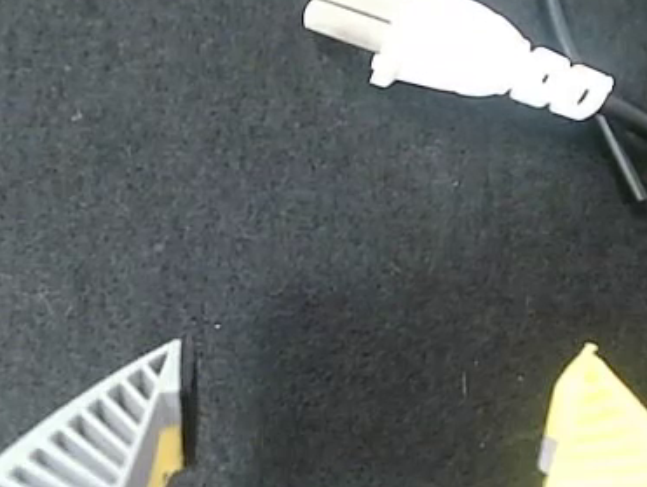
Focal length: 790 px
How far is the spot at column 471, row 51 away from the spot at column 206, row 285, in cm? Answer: 6
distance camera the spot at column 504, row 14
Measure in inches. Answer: 6
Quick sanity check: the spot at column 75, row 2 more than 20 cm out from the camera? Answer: nope
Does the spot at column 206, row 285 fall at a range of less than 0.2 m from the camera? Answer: yep
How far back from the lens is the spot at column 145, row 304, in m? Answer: 0.15
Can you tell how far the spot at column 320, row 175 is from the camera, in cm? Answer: 15
